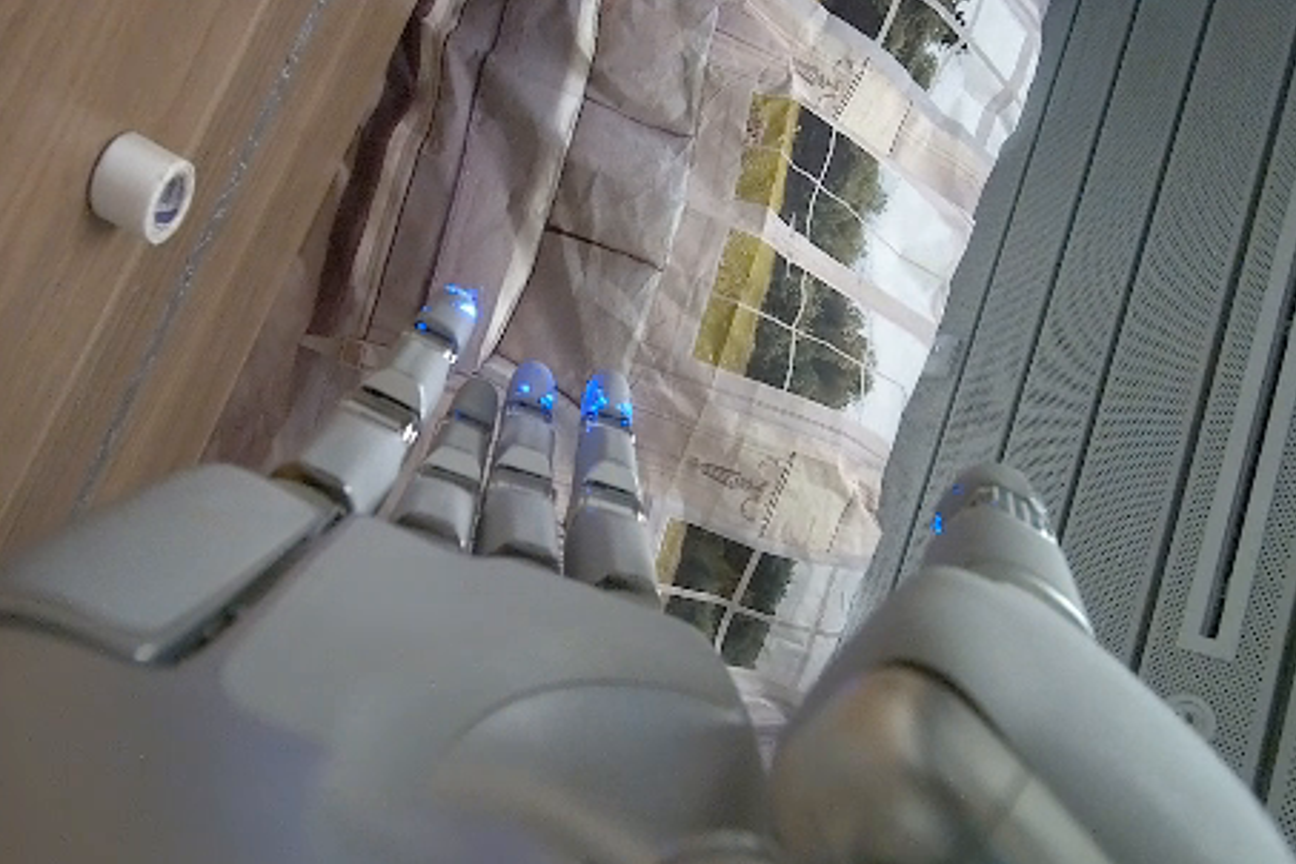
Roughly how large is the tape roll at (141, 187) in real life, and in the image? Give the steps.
True span ≈ 4.0 cm
Edge pixels: (121, 230), (161, 148)
Span in pixels = √((161 - 121)² + (230 - 148)²) = 91 px
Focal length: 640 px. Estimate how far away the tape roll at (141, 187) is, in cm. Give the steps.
Distance = focal length · true span / span in pixels = 640 · 4.0 / 91 = 28.1 cm
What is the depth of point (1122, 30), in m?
1.831
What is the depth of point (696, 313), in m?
0.761
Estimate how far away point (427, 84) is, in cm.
73.1
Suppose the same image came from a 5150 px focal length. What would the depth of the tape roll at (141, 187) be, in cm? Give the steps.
Distance = focal length · true span / span in pixels = 5150 · 4.0 / 91 = 226.4 cm
